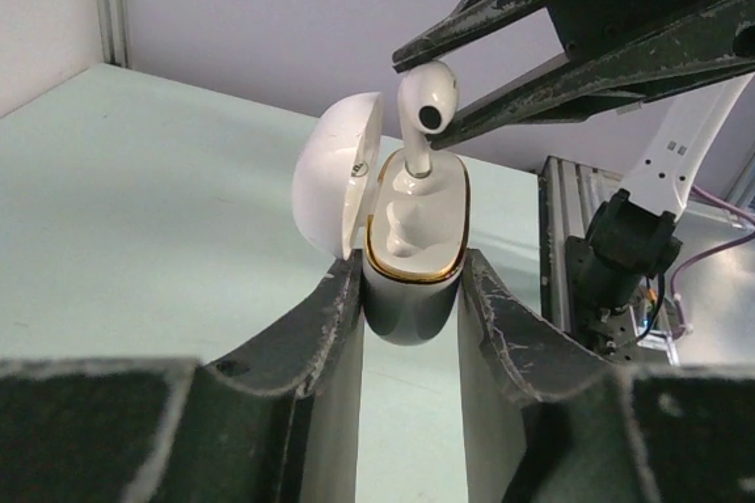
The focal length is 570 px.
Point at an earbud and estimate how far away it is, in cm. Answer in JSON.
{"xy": [425, 97], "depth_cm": 13.3}
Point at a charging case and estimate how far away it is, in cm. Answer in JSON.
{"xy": [393, 214], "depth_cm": 12.7}
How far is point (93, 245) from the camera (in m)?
0.574
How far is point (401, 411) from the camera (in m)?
0.493
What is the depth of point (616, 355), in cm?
58.2
